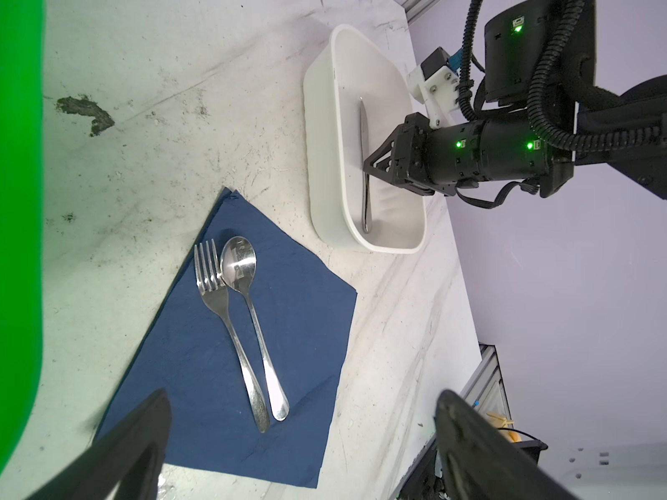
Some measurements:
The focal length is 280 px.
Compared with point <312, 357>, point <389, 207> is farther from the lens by 12.4 cm.
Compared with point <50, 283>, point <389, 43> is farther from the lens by 36.9 cm.
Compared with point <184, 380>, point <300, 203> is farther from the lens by 11.2 cm.
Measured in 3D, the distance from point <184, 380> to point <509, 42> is 35.4 cm.
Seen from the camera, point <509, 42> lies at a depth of 23.6 cm.
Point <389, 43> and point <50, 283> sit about 59.6 cm from each other.
